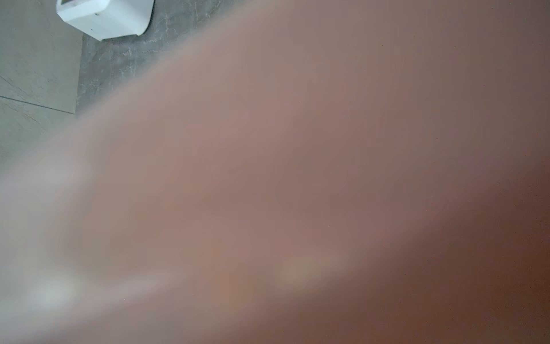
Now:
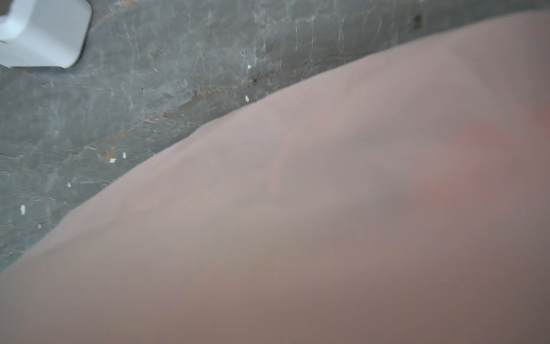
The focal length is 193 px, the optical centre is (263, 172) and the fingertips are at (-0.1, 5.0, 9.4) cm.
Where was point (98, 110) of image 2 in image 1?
[165, 66]
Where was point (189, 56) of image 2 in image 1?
[241, 9]
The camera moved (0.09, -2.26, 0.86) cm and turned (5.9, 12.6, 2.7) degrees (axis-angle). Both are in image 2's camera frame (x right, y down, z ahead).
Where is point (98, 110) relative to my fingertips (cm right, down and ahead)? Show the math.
Same point in image 1: (165, 66)
Lens distortion: small, but non-square pixels can throw off triangulation
Depth by eye ~ 19.2 cm
Right of the camera ~ -16.4 cm
Down from the camera ~ -5.8 cm
Offset = (right, down, depth) - fingertips = (-16.4, -5.8, 19.2) - (-0.1, 5.0, 9.4) = (-16.3, -10.8, 9.8) cm
If I closed now, would that point be between the fingertips? no
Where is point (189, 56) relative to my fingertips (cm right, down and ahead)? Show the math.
Same point in image 1: (241, 9)
Lens distortion: small, but non-square pixels can throw off triangulation
Depth by eye ~ 16.8 cm
Right of the camera ~ -6.4 cm
Down from the camera ~ -9.5 cm
Offset = (right, down, depth) - fingertips = (-6.4, -9.5, 16.8) - (-0.1, 5.0, 9.4) = (-6.3, -14.5, 7.4) cm
If I closed now, would that point be between the fingertips? no
